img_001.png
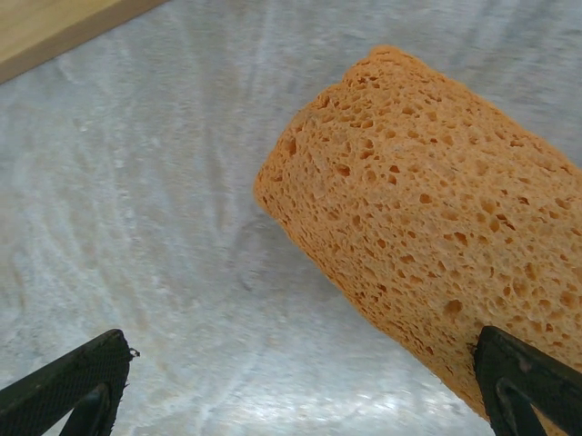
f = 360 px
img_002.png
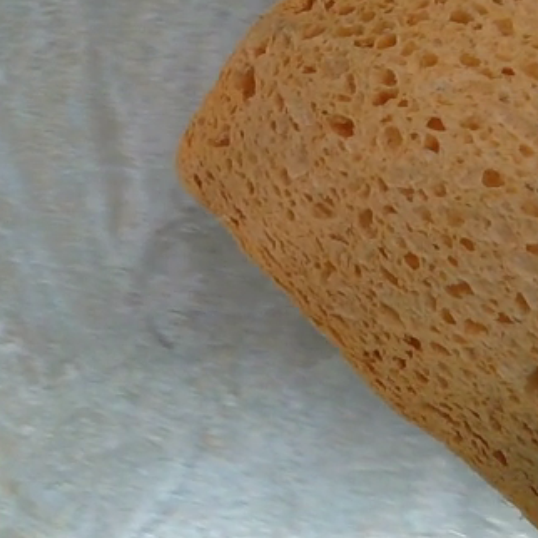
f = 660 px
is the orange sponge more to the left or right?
right
